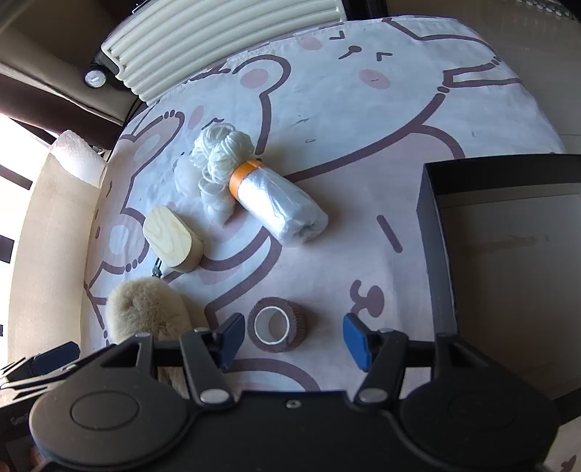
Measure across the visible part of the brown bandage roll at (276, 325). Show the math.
Actual span: about 4.2 cm
Edges: (276, 352), (278, 297)
Span in the image = sqrt((278 - 276)^2 + (352 - 297)^2) = 55 px
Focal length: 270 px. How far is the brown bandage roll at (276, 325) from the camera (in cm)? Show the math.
Distance = focal length * actual span / span in the image = 270 * 4.2 / 55 = 20.6 cm
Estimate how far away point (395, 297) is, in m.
0.196
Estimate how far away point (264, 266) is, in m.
0.243
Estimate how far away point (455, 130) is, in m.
0.214
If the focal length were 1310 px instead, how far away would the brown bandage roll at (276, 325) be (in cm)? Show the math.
Distance = focal length * actual span / span in the image = 1310 * 4.2 / 55 = 100.0 cm
